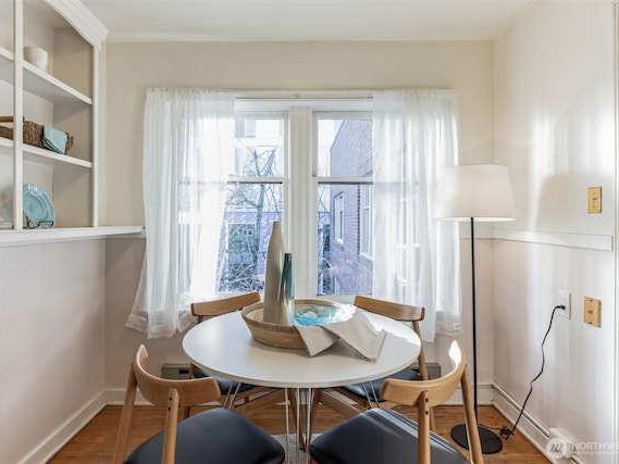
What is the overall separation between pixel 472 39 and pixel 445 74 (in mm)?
300

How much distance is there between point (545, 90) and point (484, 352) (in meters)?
1.70

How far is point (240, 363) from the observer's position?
3.70 ft

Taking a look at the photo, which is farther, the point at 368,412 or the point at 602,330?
the point at 602,330

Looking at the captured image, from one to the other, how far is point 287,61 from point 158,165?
1.12 metres

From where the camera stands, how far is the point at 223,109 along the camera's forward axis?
7.46 feet

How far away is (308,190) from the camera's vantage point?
2.42m

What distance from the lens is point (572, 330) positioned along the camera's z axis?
1758mm

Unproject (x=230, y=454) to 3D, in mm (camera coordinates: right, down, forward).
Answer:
(-256, 714, 1105)

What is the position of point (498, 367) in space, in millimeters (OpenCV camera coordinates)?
(1280, 922, 2400)

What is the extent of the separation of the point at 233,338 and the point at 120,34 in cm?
216

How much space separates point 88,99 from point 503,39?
2.60 meters

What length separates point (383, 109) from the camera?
2.30 metres

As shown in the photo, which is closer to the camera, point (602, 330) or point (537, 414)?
point (602, 330)

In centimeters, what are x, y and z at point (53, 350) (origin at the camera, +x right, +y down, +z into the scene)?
(-140, 65, 186)

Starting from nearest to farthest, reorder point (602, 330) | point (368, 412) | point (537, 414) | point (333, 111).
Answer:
point (368, 412), point (602, 330), point (537, 414), point (333, 111)

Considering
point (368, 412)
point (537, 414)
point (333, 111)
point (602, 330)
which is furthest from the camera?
point (333, 111)

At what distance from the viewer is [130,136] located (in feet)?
7.60

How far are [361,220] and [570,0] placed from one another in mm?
1568

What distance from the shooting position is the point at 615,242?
151 centimetres

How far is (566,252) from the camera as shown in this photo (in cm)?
180

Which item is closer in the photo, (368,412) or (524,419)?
(368,412)

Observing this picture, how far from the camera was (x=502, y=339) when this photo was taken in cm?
237
